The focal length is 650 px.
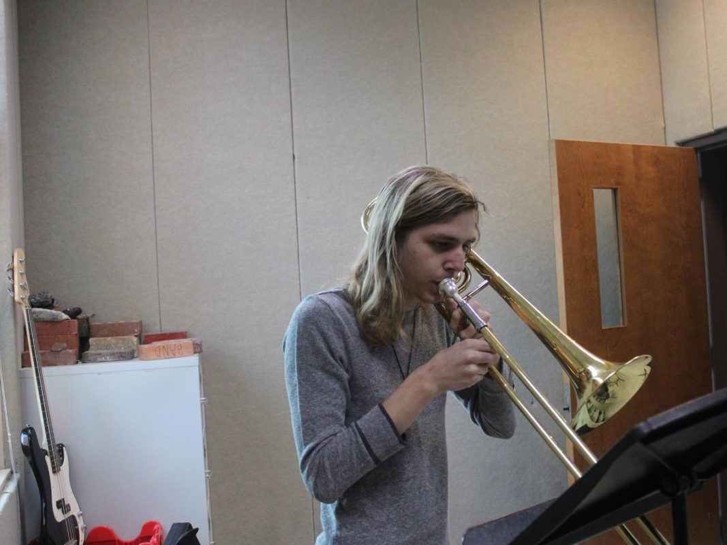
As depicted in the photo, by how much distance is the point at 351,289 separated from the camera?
48.7 inches

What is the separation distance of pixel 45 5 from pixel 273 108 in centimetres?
97

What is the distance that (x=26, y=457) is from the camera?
2.00 meters

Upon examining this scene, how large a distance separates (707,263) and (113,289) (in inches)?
113

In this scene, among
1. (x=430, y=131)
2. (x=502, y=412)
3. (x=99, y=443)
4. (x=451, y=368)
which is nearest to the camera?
(x=451, y=368)

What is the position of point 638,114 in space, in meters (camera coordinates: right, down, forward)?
(1.47, -0.84, 3.42)

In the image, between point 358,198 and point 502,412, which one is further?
point 358,198

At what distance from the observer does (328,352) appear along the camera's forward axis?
113cm

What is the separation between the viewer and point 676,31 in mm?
3344

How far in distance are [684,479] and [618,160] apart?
100.0 inches

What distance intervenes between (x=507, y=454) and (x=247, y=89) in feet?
6.86

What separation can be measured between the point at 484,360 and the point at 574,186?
194 centimetres

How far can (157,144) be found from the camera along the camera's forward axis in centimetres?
272

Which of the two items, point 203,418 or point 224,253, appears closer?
point 203,418

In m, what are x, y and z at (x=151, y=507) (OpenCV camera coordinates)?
(-0.71, 0.79, 2.20)

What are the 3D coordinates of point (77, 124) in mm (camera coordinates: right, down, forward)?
(-1149, -596, 2633)

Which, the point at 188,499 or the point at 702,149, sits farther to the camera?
the point at 702,149

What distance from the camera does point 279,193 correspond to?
2.85m

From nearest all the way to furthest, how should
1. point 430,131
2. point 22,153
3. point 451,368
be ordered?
point 451,368 → point 22,153 → point 430,131

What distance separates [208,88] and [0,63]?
82cm

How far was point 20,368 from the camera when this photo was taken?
7.09 ft

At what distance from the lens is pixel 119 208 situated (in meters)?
2.66

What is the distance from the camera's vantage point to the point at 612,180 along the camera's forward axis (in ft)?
9.87
